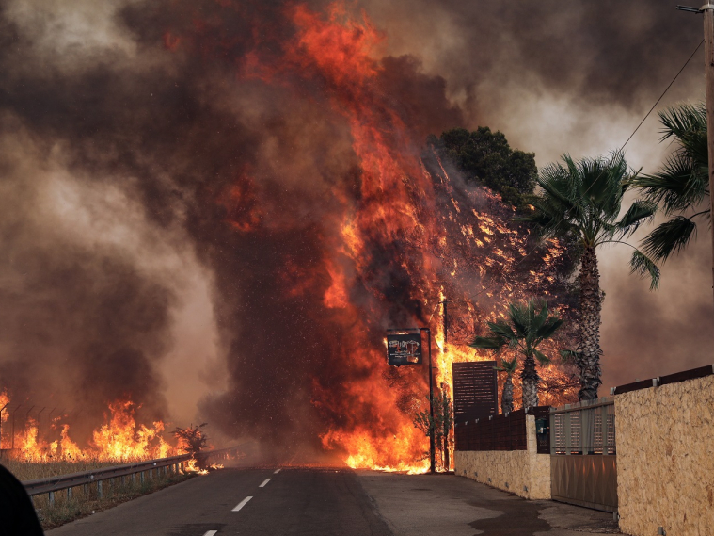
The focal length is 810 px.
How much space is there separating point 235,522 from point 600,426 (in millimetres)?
8303

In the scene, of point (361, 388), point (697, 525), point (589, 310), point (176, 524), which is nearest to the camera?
point (697, 525)

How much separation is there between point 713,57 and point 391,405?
54.2 metres

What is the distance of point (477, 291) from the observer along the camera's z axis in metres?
67.1

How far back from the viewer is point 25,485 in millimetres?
14321

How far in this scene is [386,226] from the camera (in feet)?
228

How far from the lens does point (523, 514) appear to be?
715 inches

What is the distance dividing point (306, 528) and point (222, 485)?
41.0ft

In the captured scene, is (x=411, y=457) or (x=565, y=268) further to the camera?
(x=565, y=268)

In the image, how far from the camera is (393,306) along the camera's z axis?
69.5 m

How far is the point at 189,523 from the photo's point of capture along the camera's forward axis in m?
15.0

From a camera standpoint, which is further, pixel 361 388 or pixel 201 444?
pixel 361 388

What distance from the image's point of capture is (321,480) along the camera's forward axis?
1130 inches

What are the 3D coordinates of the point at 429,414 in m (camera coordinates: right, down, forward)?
(3.93, 7.96, 43.82)

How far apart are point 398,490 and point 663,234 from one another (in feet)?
43.3

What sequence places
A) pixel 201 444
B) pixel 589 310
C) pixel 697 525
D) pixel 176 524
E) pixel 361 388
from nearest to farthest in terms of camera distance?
pixel 697 525
pixel 176 524
pixel 589 310
pixel 201 444
pixel 361 388

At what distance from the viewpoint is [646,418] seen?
13197 mm

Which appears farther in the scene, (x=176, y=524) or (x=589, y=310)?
(x=589, y=310)

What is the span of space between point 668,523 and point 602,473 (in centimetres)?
523

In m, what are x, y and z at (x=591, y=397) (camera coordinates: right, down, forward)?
(7.07, 3.89, 24.46)

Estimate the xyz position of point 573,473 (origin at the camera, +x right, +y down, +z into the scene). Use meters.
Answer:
(5.33, 5.06, 19.97)

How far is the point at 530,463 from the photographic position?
22.9m

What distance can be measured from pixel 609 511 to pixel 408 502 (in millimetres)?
5517
